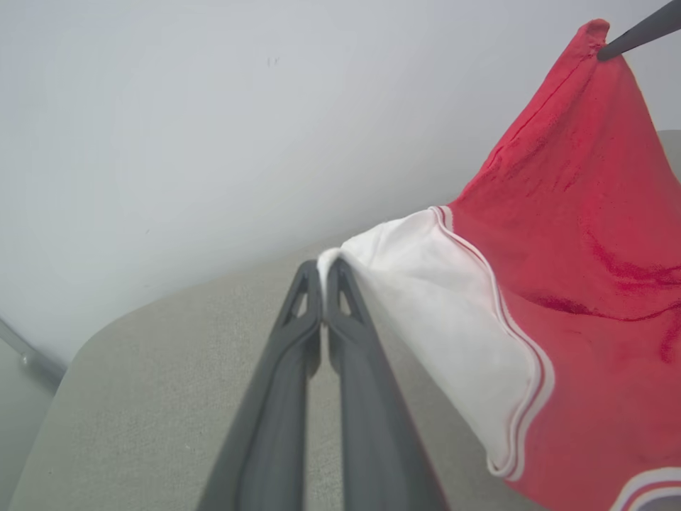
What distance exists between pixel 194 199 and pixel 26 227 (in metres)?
0.282

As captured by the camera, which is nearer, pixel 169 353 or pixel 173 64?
pixel 169 353

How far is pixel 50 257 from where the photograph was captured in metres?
0.618

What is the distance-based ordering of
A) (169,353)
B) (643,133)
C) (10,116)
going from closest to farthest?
(643,133)
(169,353)
(10,116)

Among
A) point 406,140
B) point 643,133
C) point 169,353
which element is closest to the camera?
point 643,133

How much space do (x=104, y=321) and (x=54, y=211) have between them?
0.857 feet

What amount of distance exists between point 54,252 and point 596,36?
0.834m

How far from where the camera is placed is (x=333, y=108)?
0.594 m

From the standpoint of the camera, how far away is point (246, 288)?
0.499m

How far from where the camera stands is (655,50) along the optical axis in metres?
0.691

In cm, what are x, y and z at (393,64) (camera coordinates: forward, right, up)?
(57.9, 9.0, 32.6)

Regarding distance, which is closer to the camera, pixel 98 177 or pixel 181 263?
pixel 98 177

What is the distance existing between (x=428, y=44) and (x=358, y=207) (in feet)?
1.041

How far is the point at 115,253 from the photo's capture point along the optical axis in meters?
0.646

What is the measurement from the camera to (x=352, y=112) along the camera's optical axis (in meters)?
0.606

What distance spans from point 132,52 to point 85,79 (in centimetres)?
7.9

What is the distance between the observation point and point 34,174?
21.03 inches

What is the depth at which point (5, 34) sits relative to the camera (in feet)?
1.403

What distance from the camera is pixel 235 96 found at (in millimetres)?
545

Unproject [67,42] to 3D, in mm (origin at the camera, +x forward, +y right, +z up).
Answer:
(452, -375, 293)

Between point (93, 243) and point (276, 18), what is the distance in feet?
1.634

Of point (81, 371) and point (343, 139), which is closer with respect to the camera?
point (81, 371)

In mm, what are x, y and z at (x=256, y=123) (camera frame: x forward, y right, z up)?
(577, -141, 222)
